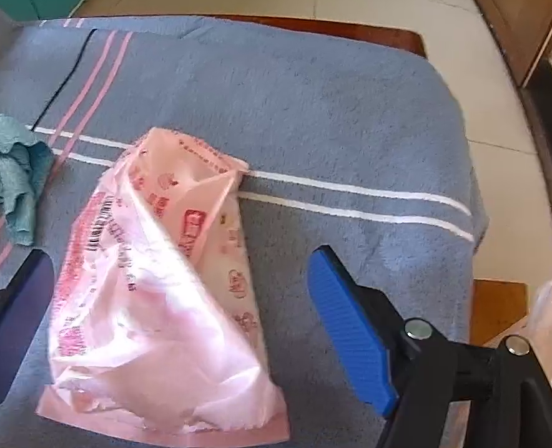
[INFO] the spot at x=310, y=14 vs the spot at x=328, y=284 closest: spot at x=328, y=284
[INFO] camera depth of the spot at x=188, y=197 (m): 0.146
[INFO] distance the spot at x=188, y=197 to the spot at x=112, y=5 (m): 1.124
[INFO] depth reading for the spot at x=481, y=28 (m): 1.013
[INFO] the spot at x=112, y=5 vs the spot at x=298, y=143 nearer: spot at x=298, y=143
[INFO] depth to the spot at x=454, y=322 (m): 0.159
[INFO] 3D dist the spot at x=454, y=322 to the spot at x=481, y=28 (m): 1.230
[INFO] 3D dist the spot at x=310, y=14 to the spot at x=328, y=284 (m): 1.044
